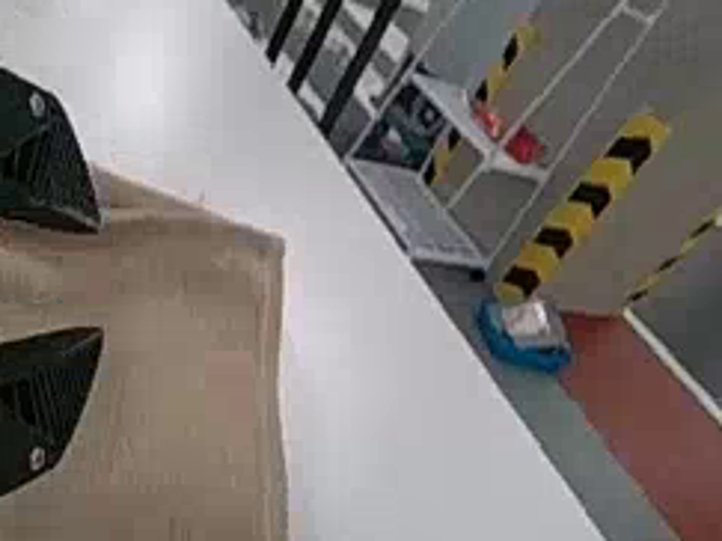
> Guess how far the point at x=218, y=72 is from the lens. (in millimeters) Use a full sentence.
From where the picture was taken, the point at x=218, y=72 is about 622 mm away.
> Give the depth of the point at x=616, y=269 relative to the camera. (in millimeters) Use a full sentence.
From where the picture was taken, the point at x=616, y=269 is about 2567 mm away.
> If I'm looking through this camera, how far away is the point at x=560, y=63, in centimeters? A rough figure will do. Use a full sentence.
From the lens, the point at x=560, y=63 is about 231 cm away.
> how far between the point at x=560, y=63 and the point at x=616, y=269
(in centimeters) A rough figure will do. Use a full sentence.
The real-world distance between the point at x=560, y=63 and the point at x=616, y=269 is approximately 82 cm.
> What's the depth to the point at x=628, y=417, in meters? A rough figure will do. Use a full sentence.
In this image, the depth of the point at x=628, y=417 is roughly 2.26 m.
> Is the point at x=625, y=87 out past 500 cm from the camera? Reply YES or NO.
NO
